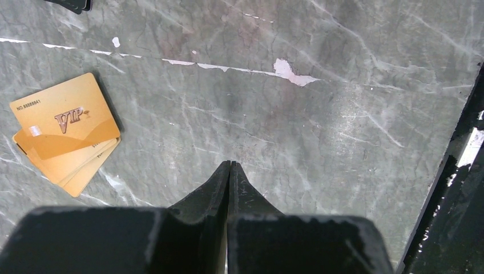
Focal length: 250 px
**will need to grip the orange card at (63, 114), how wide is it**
5.4 centimeters

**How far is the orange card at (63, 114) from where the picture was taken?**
20.2 centimeters

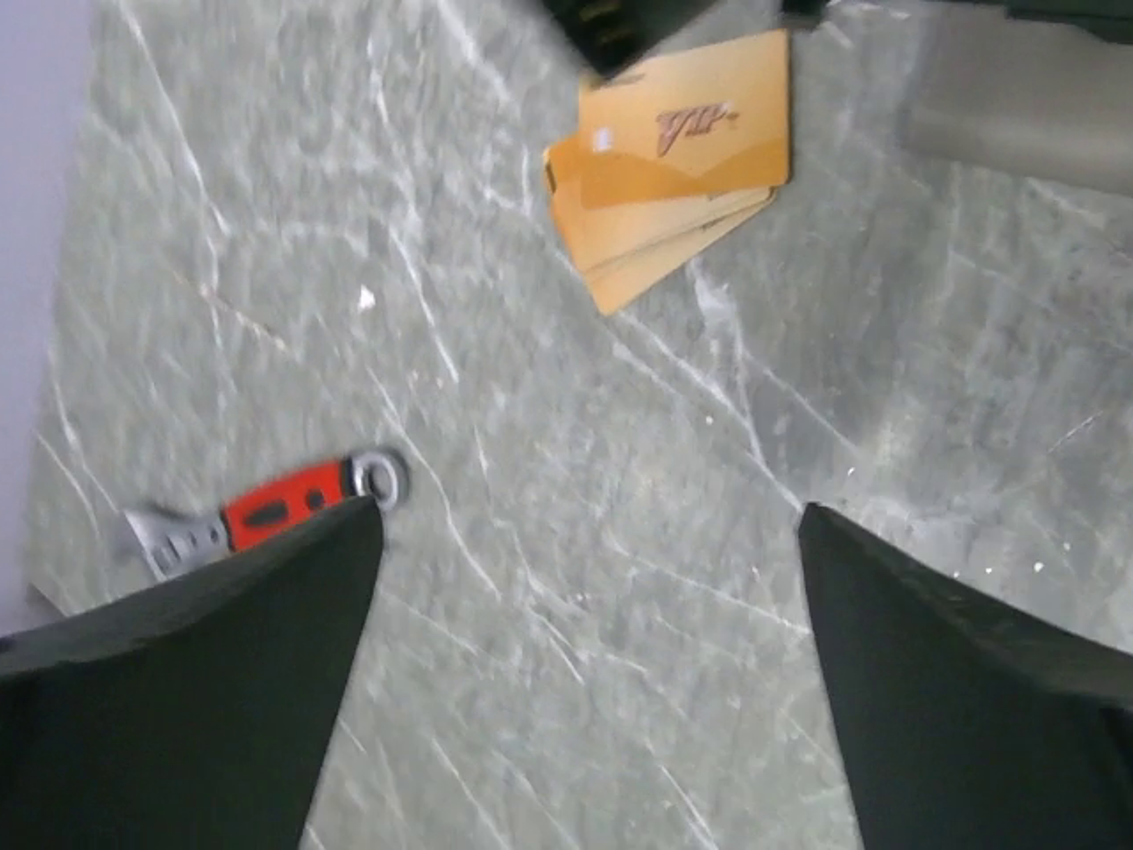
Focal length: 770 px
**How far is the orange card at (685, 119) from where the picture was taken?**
28.9 centimeters

